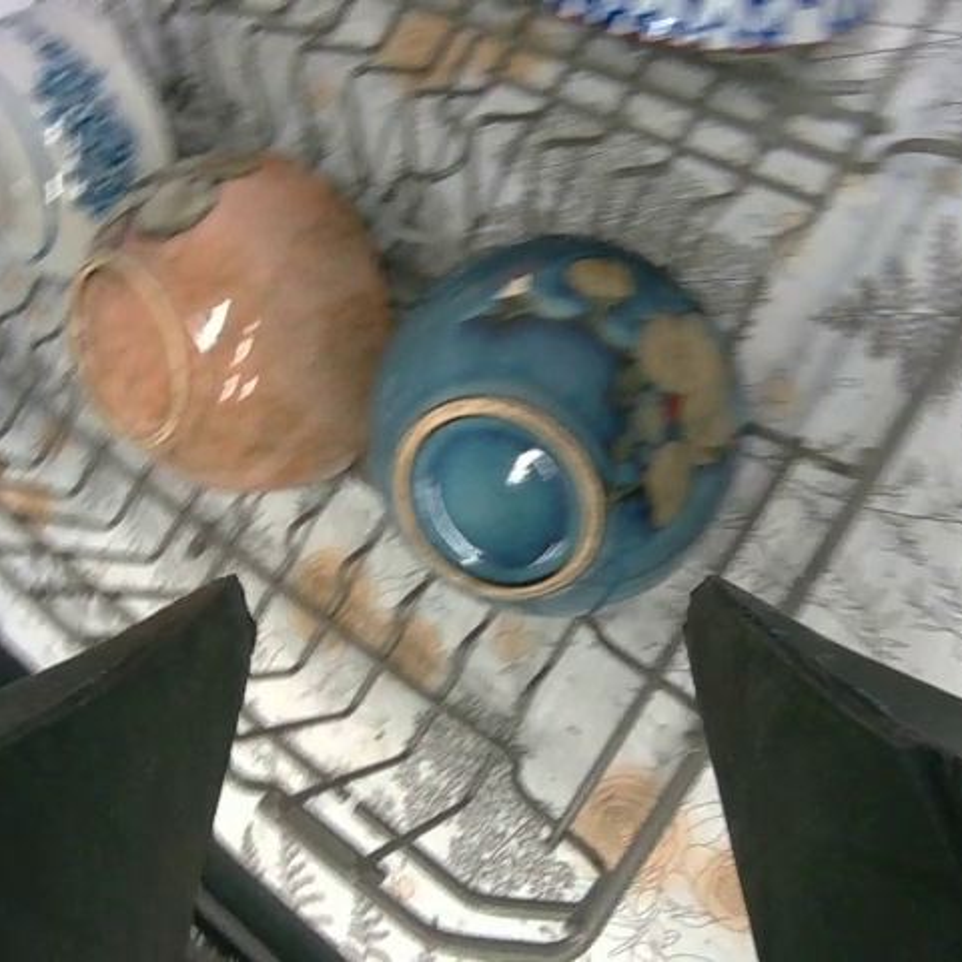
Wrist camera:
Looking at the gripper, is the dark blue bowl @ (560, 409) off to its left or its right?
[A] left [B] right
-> B
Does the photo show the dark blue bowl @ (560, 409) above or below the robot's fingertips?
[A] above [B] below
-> A
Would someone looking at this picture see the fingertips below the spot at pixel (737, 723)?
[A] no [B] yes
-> A
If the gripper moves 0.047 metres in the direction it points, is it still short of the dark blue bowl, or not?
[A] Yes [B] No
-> A
